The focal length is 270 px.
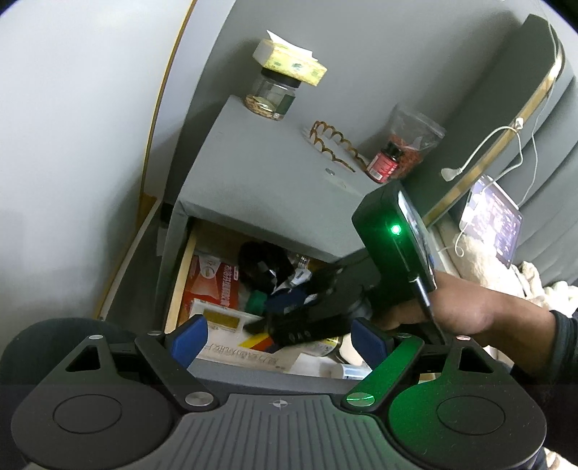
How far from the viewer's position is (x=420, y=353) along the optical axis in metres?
0.087

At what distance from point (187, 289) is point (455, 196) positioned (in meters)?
0.623

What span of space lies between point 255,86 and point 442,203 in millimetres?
506

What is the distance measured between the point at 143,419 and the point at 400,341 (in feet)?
0.309

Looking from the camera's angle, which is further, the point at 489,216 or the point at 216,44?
the point at 489,216

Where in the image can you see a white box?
(231, 347)

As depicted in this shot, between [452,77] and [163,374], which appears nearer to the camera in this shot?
[163,374]

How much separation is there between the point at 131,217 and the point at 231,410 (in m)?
0.655

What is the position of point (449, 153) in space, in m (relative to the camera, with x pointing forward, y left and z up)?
(0.551, -0.436, 0.315)

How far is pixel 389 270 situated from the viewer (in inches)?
6.42

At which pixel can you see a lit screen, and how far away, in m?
(495, 220), 0.670 m

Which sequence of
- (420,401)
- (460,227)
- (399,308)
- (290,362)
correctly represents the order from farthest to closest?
(460,227)
(290,362)
(399,308)
(420,401)

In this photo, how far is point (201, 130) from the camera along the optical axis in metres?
0.633

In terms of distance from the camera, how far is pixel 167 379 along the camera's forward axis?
7.4cm

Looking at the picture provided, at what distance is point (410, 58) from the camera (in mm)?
461

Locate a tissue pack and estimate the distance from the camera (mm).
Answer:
(289, 63), 411 mm

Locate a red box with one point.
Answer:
(211,285)

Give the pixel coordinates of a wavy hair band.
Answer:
[332,144]

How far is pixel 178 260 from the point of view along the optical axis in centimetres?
35.7

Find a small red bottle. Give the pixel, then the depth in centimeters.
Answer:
(384,165), 55.3 centimeters

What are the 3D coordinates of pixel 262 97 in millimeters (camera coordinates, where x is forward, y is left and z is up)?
(486, 30, 375)

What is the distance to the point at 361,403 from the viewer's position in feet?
0.208

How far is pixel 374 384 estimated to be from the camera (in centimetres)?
7.3
